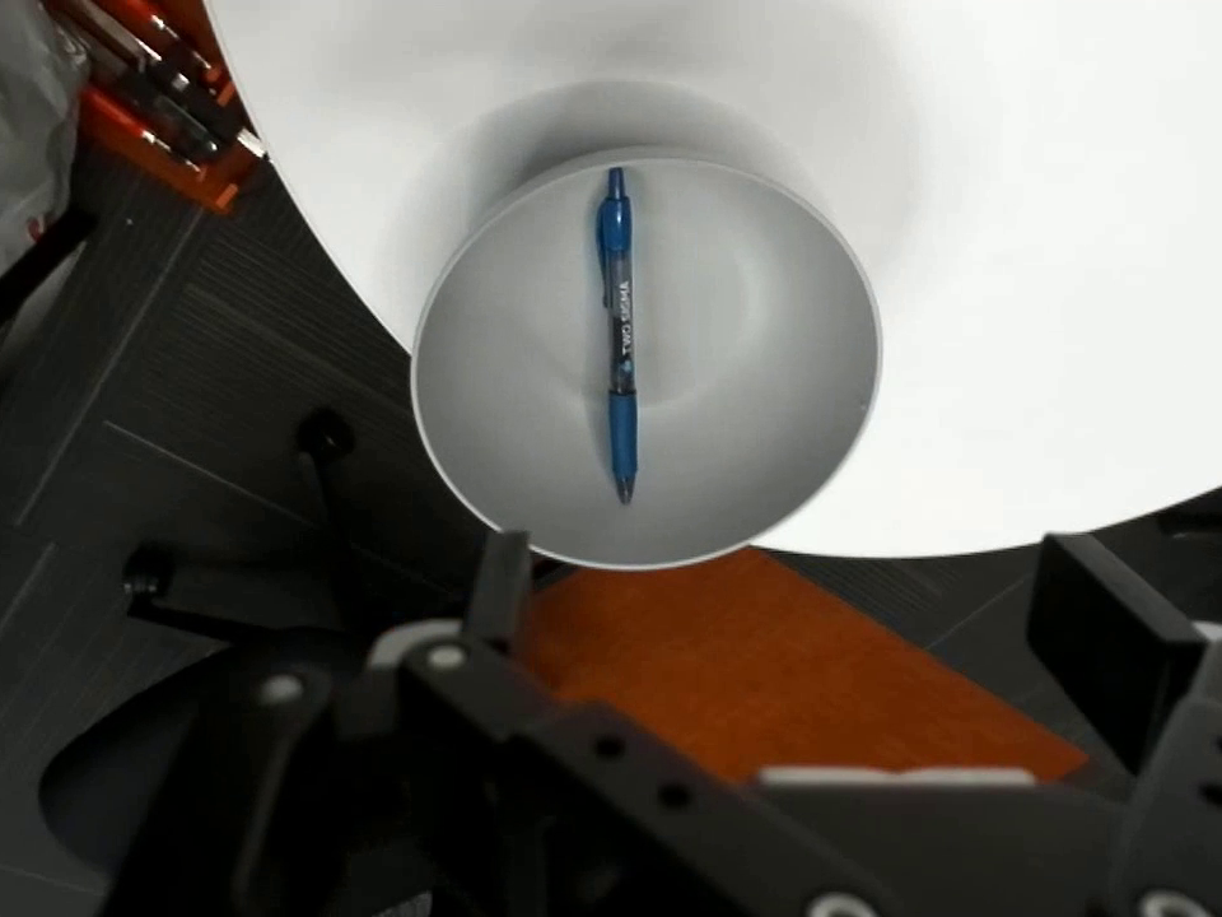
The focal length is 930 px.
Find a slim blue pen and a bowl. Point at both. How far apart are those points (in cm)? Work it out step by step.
Slim blue pen: at (621, 338), depth ≈ 39.5 cm
Bowl: at (768, 371), depth ≈ 40.6 cm
Offset in the image plane ≈ 6.5 cm
Depth offset = 40.6 - 39.5 = 1.1 cm
Distance = √(offset in the image plane² + depth offset²) = √(6.5² + 1.1²) = 6.6 cm
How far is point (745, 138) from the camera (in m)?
0.366
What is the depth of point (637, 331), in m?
0.410
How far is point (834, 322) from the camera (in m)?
0.368
